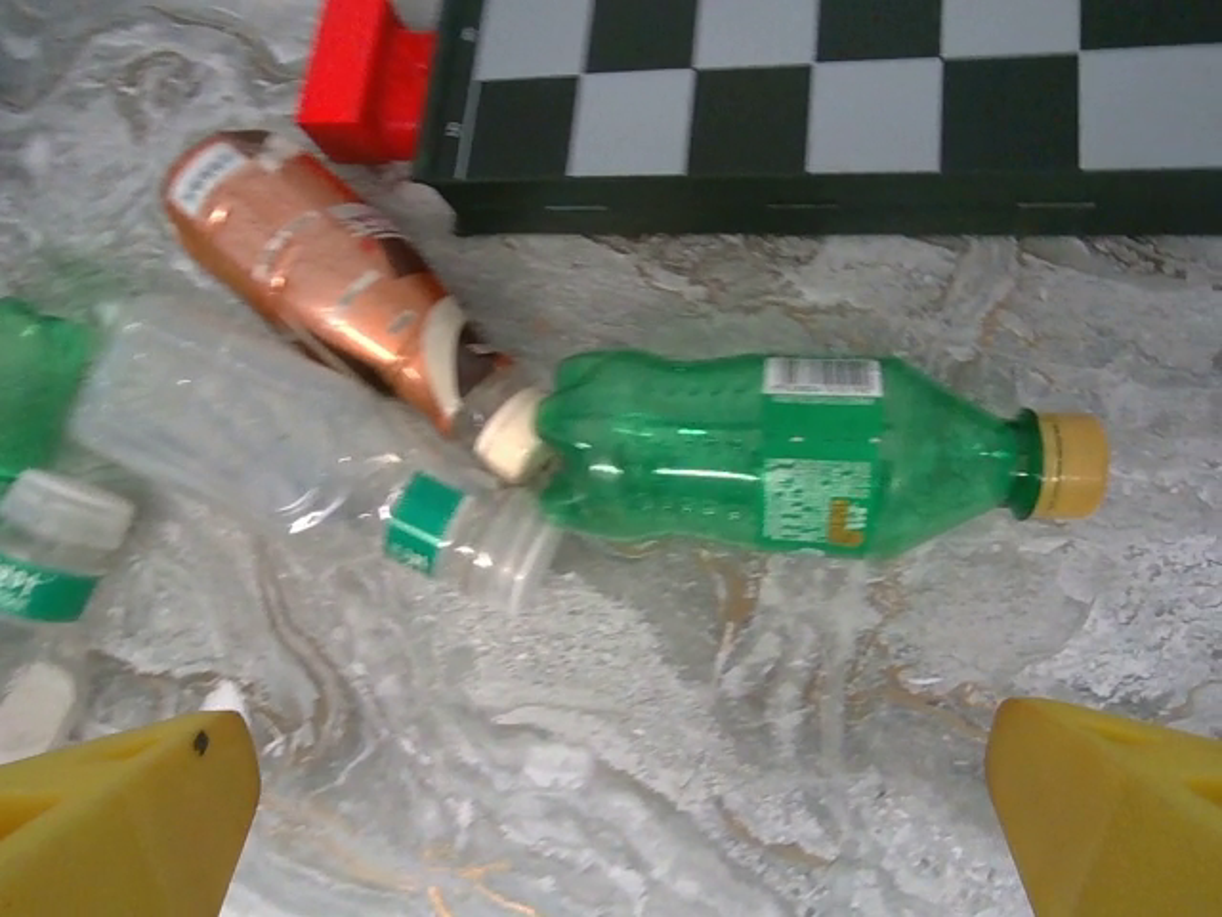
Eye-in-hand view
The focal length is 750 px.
If the copper-brown bottle near (270,220) were nudged away from the picture's centre line, which way would it travel, left or right?
Left.
If someone pokes the right side of the green bottle near (842,457) from the camera's perspective, does it slide farther or closer with respect to the red block near (367,77)?
Closer.
If the red block near (367,77) were knocked straight sideways toward the closer of the photo's left and right edges, which edge would it head for, left or right?
Left.
If the aim is to nudge the copper-brown bottle near (270,220) so it ends up further from the green bottle near (842,457), should the gripper contact the copper-brown bottle near (270,220) on its left or right side from the camera's perspective?
Right.
With a gradient filter shading the lower part of the frame, which of the green bottle near (842,457) or the red block near (367,77) receives heavier shading?
The green bottle.
